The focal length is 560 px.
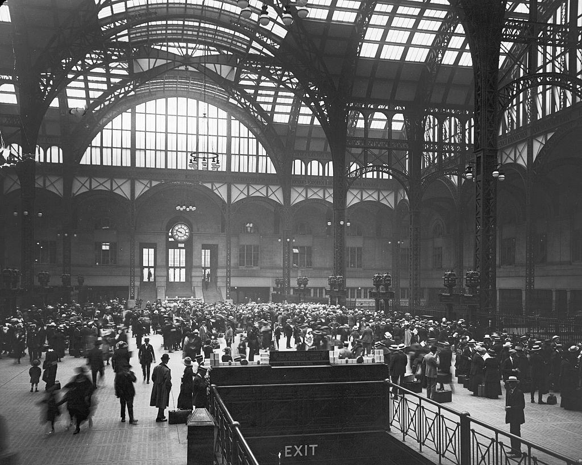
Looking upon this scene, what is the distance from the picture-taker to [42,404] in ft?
38.3

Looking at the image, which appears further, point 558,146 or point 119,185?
point 119,185

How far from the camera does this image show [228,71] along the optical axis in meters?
47.1

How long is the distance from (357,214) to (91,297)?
88.0ft

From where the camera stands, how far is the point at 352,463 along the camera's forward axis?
13211mm

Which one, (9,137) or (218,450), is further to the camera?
(9,137)

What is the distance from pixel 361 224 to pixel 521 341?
38.3 metres

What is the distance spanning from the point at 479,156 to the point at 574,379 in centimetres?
1083

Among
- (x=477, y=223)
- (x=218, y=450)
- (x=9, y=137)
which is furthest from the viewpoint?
(x=9, y=137)

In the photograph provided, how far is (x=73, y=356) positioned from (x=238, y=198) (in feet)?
99.7

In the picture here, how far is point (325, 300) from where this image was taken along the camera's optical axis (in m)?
43.1

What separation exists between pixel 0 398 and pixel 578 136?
30164 millimetres

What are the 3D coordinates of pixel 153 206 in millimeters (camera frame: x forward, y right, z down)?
(53094, -13131, -2474)

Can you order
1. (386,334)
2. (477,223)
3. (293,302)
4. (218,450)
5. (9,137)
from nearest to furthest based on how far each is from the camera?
(218,450) → (386,334) → (477,223) → (9,137) → (293,302)

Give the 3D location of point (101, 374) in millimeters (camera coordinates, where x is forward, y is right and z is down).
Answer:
(17266, -5897, 4411)

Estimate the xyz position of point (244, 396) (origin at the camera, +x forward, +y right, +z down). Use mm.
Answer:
(12750, -1064, 3767)

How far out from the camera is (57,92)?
105ft

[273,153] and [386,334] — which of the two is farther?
[273,153]

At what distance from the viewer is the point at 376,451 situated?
13.2 metres

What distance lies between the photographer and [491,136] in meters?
22.3

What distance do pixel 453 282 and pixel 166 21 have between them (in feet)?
92.4

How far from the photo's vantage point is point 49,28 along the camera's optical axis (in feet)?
112

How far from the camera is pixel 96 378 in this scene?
17516mm
